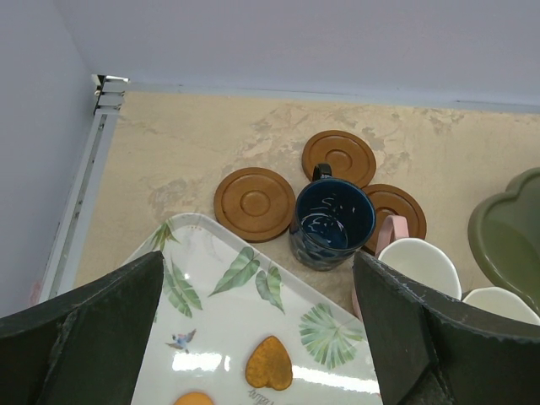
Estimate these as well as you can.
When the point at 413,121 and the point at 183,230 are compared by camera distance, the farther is the point at 413,121.
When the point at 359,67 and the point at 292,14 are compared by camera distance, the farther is the point at 359,67.
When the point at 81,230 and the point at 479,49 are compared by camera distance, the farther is the point at 479,49.
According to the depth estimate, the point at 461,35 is 486 millimetres from the camera.
